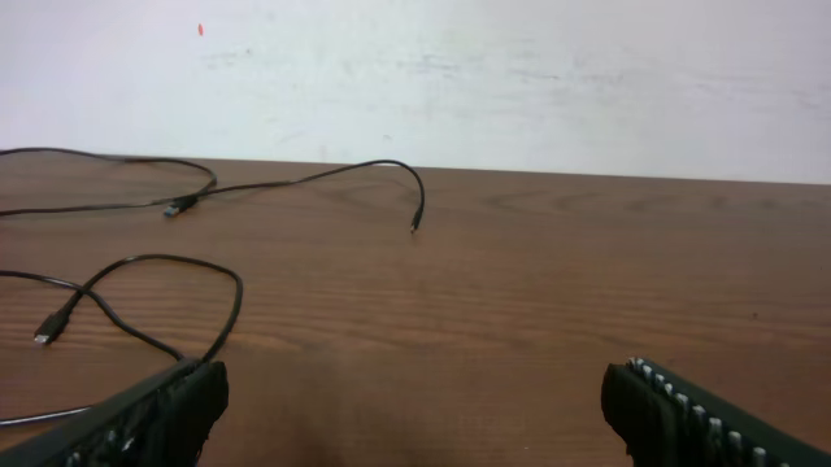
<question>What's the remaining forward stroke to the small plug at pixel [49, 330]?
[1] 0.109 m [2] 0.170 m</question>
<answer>2</answer>
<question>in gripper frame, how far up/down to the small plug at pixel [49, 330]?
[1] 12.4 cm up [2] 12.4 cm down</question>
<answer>2</answer>
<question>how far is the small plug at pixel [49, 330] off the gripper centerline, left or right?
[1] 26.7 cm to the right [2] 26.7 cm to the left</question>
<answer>2</answer>
